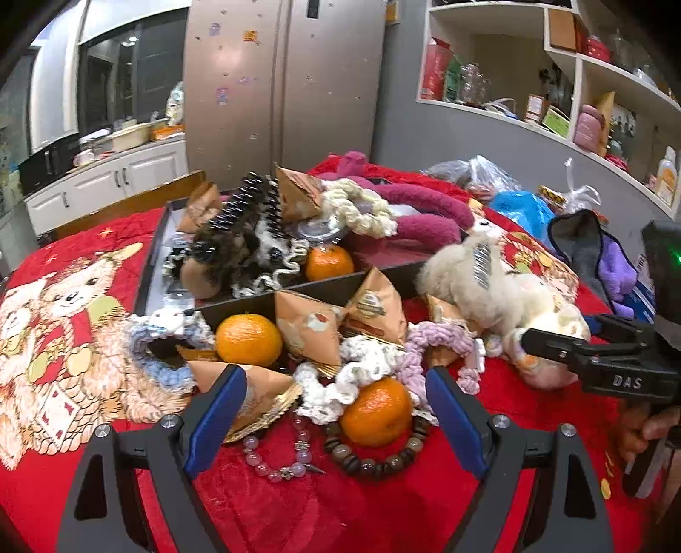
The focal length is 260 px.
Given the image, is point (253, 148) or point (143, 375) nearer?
point (143, 375)

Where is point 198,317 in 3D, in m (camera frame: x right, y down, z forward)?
(-0.082, 0.015, 0.141)

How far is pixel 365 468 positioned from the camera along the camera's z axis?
11.1 cm

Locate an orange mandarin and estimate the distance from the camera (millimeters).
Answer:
(375, 413), 114 millimeters

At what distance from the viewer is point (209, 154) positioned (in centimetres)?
92.7

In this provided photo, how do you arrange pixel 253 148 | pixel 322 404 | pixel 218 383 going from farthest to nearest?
pixel 253 148, pixel 322 404, pixel 218 383

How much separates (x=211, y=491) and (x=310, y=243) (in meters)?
0.19

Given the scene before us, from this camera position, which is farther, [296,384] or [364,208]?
[364,208]

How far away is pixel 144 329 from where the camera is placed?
121 millimetres

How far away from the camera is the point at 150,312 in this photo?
0.16 m

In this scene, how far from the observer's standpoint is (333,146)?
1119mm

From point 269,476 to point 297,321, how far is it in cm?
8.8

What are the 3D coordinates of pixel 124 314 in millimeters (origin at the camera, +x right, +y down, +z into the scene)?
(-189, 19, 177)

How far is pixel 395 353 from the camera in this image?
0.13 m

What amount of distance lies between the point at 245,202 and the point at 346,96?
115.2 cm

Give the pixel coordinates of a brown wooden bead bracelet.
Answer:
(375, 464)

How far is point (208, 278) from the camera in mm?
176

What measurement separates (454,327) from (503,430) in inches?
3.87

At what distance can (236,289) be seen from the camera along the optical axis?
19.2 cm
